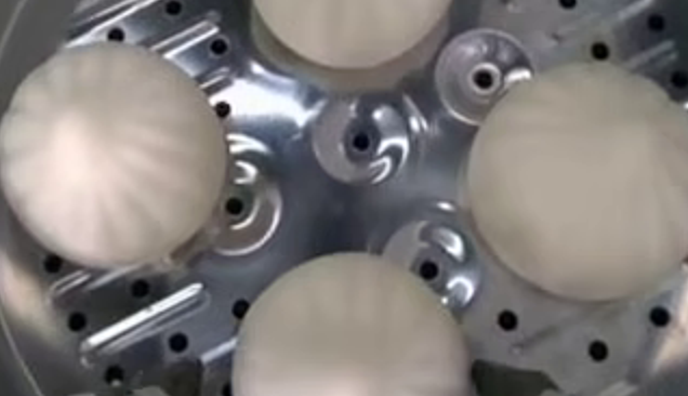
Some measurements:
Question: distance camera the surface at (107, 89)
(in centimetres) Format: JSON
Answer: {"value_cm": 21.9}

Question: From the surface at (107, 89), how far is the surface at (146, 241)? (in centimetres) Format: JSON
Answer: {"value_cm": 4.9}

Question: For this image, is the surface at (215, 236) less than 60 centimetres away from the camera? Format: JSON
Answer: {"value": true}

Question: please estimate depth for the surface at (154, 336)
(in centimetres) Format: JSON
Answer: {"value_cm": 24.4}

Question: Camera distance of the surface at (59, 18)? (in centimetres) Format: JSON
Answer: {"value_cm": 26.7}

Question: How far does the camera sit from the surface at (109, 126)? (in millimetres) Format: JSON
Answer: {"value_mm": 215}

